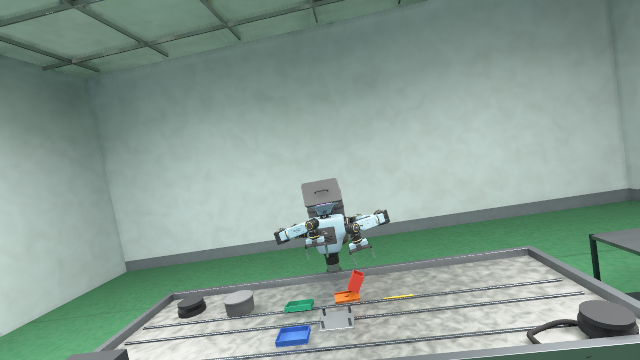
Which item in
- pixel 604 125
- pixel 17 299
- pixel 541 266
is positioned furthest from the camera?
pixel 604 125

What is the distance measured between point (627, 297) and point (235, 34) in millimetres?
5900

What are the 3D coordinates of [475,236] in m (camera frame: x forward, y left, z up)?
(5.046, -2.546, -0.925)

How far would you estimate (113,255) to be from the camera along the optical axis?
6.439 metres

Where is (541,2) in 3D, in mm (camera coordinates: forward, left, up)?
(5443, -3913, 3135)

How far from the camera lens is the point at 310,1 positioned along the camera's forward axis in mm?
4797

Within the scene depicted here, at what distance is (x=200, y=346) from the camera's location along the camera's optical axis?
1642 mm

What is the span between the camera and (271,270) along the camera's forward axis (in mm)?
5126

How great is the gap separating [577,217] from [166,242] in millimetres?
7721

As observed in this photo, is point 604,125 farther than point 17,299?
Yes

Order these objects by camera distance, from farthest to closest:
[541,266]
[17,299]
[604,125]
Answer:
[604,125], [17,299], [541,266]

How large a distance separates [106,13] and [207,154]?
2787mm

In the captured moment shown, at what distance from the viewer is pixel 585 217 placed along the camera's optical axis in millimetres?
5036

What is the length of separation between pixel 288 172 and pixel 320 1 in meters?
3.050

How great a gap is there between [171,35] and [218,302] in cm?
490.5

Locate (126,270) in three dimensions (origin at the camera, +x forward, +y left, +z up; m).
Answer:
(6.714, 4.216, -1.972)

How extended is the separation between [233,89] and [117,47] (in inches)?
79.79

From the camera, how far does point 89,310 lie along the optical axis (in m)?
4.743

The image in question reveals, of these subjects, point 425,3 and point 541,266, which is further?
point 425,3

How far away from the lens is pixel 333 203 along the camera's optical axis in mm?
2239

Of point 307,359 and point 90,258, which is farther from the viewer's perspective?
point 90,258

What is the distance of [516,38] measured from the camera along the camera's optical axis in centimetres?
553.3

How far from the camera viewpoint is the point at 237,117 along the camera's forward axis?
6193 millimetres
